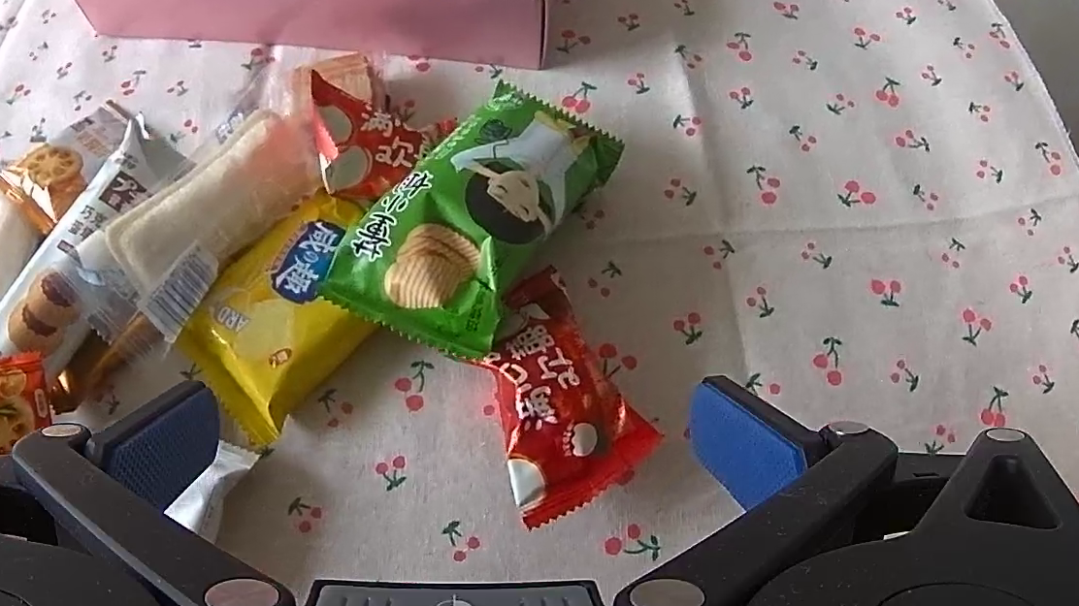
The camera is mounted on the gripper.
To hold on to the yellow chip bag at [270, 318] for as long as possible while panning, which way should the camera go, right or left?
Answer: left
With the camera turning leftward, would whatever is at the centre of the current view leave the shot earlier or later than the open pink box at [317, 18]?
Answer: earlier
